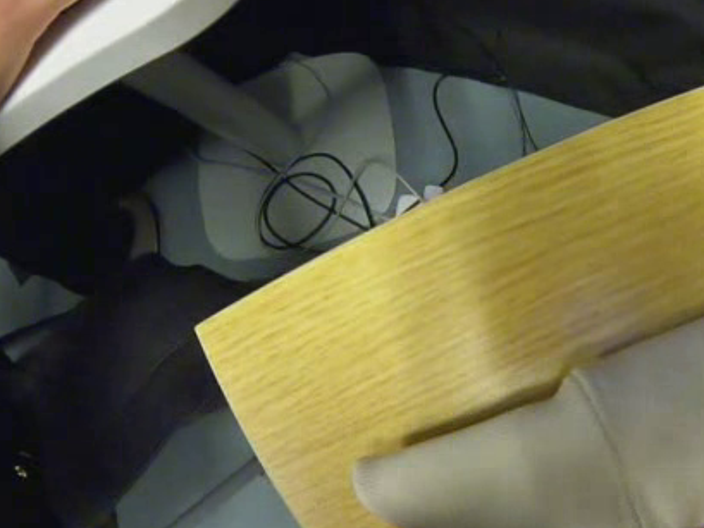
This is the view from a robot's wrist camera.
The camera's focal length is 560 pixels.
Q1. For this image, is the camera closer to the point at column 393, row 176 or not, when compared with the point at column 429, row 460? (Y/N)
A1. N

Q2. Work out how far the point at column 286, row 382 is from the point at column 393, row 176. Answer in a sentence.
A2. Taking depth into account, the point at column 286, row 382 and the point at column 393, row 176 are 88.4cm apart.

Q3. depth of the point at column 286, row 382
Use a full sentence.
A3. The camera's distance to the point at column 286, row 382 comes out to 15.2cm.

Q4. need distance the point at column 517, row 215 to the point at column 429, row 460
Answer in a sentence.
A4. Taking depth into account, the point at column 517, row 215 and the point at column 429, row 460 are 7.4cm apart.

Q5. Quick one: depth of the point at column 365, row 152? Answer in a sentence.
A5. The z-distance from the camera to the point at column 365, row 152 is 102.4cm.

Q6. Which sits in front relative to the camera, the point at column 334, row 26 or the point at column 517, row 215? Answer in a sentence.
A6. Comparing how far the point at column 334, row 26 and the point at column 517, row 215 are from the camera, the nearer is the point at column 517, row 215.

Q7. Does the point at column 419, row 167 sit beyond the 200cm mark from the camera? (Y/N)
A7. N

